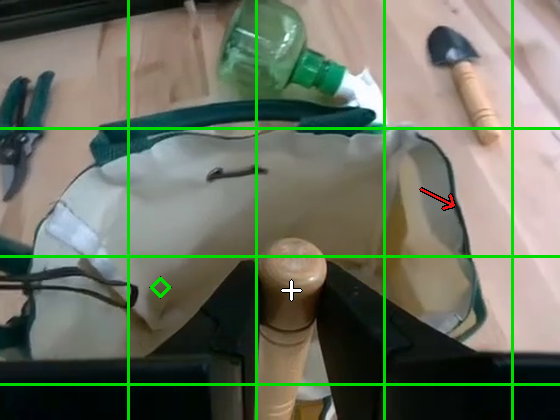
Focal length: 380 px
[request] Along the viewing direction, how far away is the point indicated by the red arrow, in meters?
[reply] About 0.161 m.
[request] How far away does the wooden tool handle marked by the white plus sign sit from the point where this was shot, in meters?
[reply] About 0.089 m.
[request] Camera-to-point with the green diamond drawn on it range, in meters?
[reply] About 0.231 m.
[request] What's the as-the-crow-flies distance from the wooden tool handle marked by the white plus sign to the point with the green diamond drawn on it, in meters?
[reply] About 0.164 m.
